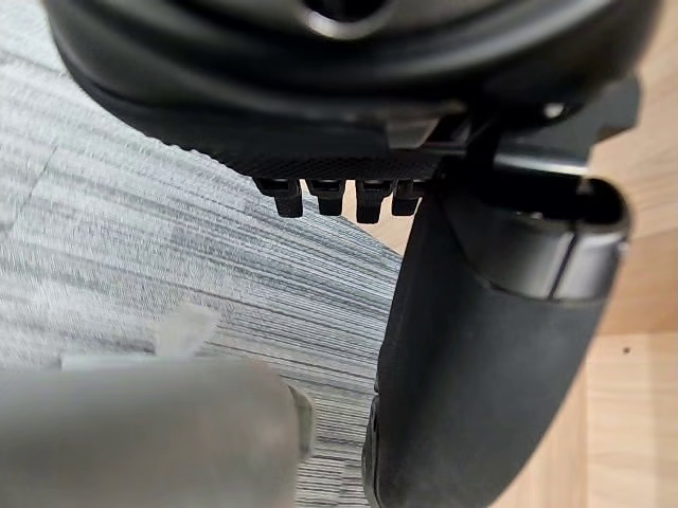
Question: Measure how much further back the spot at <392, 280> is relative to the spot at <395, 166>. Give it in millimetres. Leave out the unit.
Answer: 519

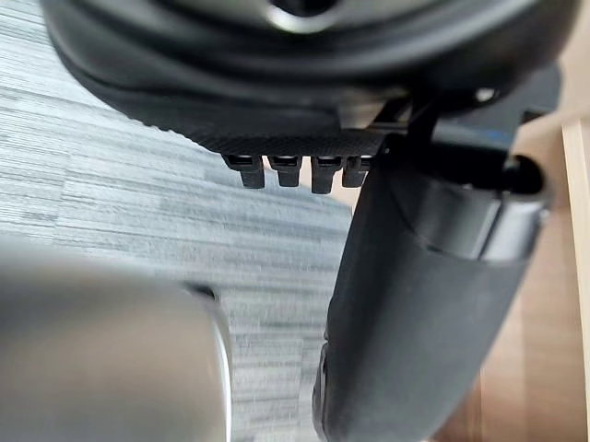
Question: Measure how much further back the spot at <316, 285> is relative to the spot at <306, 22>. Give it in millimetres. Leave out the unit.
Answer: 627

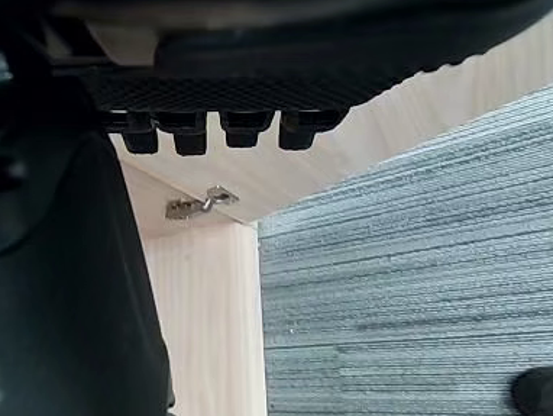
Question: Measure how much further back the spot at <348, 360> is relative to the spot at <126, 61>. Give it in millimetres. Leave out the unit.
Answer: 584

